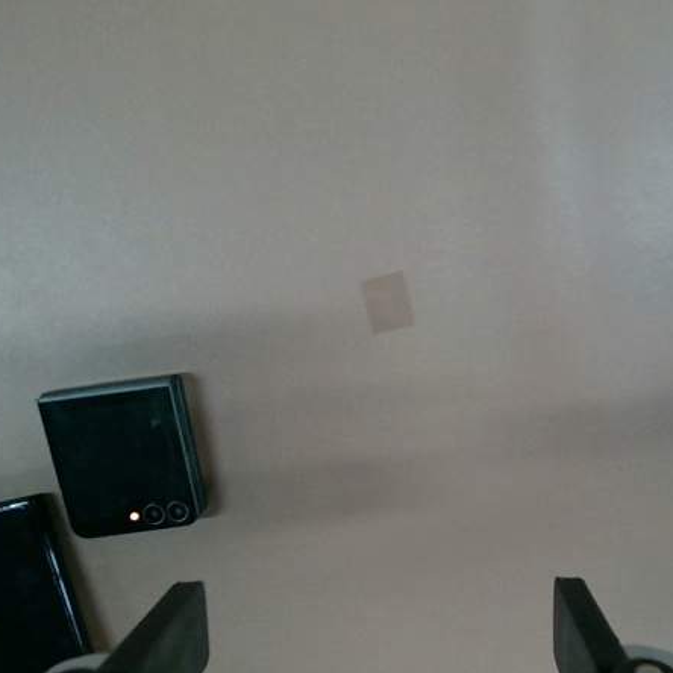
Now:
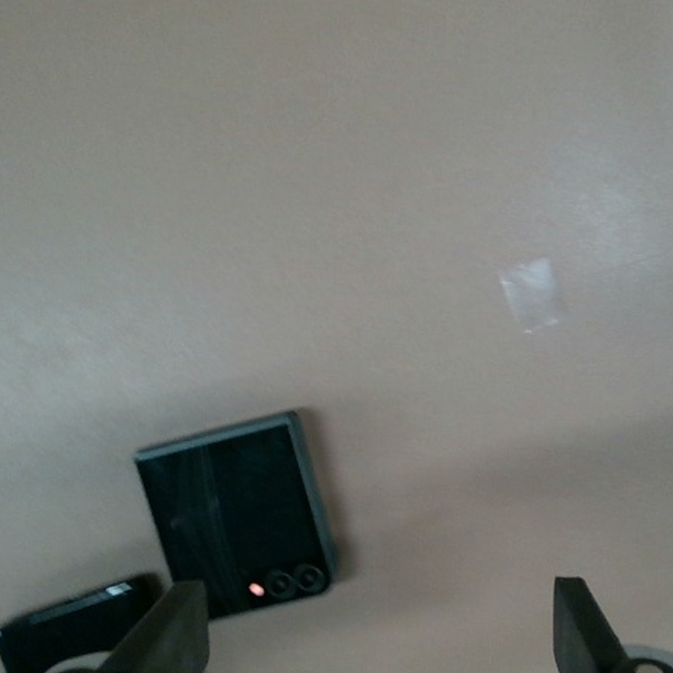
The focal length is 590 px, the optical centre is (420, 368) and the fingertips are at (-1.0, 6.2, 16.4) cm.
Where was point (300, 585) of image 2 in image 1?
[171, 517]
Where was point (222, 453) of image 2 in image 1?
[111, 405]
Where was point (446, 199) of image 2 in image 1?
[321, 213]
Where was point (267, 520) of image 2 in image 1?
[146, 462]
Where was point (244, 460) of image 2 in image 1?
[130, 412]
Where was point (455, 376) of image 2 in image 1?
[316, 361]
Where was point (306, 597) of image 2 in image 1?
[176, 526]
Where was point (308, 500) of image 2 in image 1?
[182, 451]
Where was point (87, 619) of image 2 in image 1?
out of view
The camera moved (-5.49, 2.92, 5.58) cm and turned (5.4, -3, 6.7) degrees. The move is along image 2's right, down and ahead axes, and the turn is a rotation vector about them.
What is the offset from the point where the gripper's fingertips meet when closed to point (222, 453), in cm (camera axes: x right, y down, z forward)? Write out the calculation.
Match in image 1: (111, 405)
Lens distortion: small
Corrected for the turn = (111, 405) rotated by (-5.4, 3, -6.7) degrees = (155, 493)
Shift in x = 155 - 222 = -67 px
Pixels from centre = 155 - 420 = -265 px
Depth = (focal length * move right - pixels from centre * move ahead) / shift = (590 * (-5.49) - (-265) * 5.58) / (-67) = (-3239.1 - (-1478.7)) / (-67) = -1760.4 / (-67) = 26.3 cm
Right of the camera = (x - centre x) * depth / focal length = (222 - 420) * 26.3 / 590 = -8.8 cm
Down from the camera = (y - centre y) * depth / focal length = (453 - 368) * 26.3 / 590 = 3.8 cm
Offset = (right, down, depth) - fingertips = (-8.8, 3.8, 26.3) - (-1.0, 6.2, 16.4) = (-7.8, -2.4, 9.9) cm
Between the fingers? no
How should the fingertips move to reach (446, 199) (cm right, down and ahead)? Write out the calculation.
Match in image 1: (321, 213)
Lens distortion: small
Corrected for the turn = (321, 213) rotated by (-5.4, 3, -6.7) degrees = (340, 282)
Shift in x = 340 - 446 = -106 px
Pixels from centre = 340 - 420 = -80 px
Depth = (focal length * move right - pixels from centre * move ahead) / shift = (590 * (-5.49) - (-80) * 5.58) / (-106) = (-3239.1 - (-446.4)) / (-106) = -2792.7 / (-106) = 26.3 cm
Right of the camera = (x - centre x) * depth / focal length = (446 - 420) * 26.3 / 590 = 1.2 cm
Down from the camera = (y - centre y) * depth / focal length = (199 - 368) * 26.3 / 590 = -7.5 cm
Offset = (right, down, depth) - fingertips = (1.2, -7.5, 26.3) - (-1.0, 6.2, 16.4) = (2.2, -13.7, 9.9) cm
Between the fingers? no
